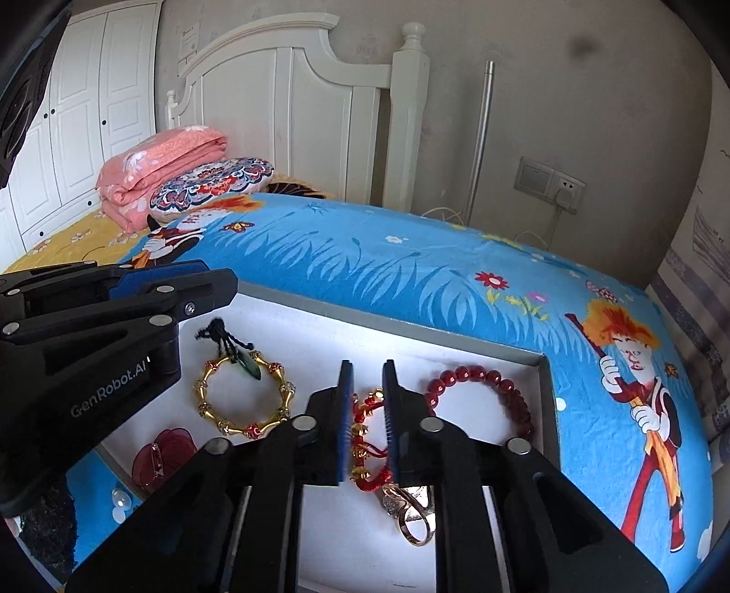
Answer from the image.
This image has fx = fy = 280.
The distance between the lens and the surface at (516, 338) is 8.8 inches.
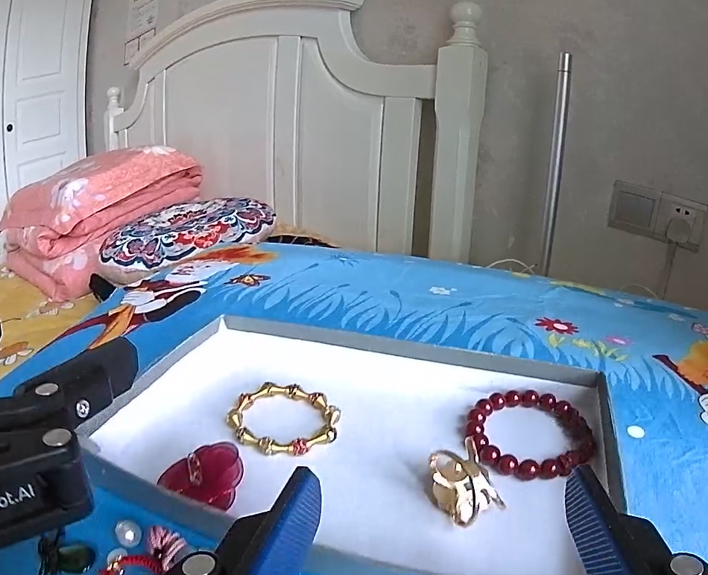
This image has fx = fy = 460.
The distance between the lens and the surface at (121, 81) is 64.0 inches.
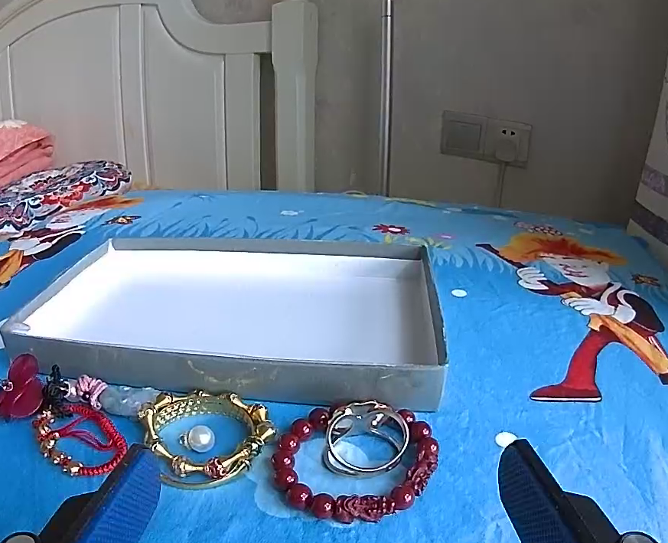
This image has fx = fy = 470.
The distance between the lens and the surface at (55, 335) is 12.1 inches.
